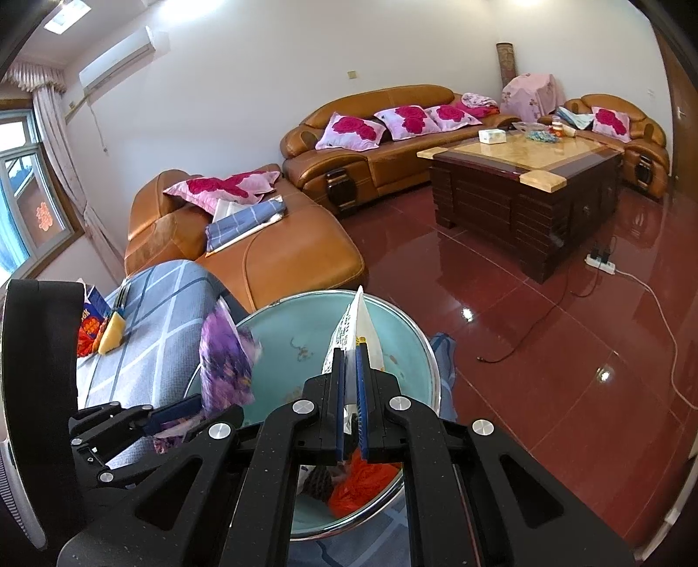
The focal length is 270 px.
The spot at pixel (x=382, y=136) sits 7ft from the camera.
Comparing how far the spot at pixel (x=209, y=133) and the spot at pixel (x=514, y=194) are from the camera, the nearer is the spot at pixel (x=514, y=194).
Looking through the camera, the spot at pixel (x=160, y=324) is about 1ft away.
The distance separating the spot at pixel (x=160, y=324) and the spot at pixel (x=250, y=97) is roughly 8ft.
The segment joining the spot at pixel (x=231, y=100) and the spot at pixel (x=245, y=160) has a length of 2ft.
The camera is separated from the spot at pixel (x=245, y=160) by 7ft.
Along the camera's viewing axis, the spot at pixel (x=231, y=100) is 6ft out.
